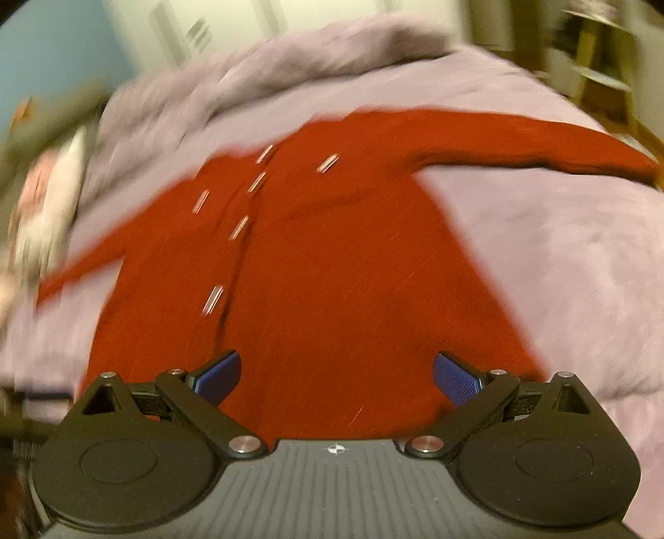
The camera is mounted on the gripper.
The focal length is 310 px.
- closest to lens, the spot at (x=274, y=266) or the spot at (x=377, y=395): the spot at (x=377, y=395)
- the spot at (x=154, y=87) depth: 100.5 cm
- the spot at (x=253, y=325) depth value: 26.9 cm
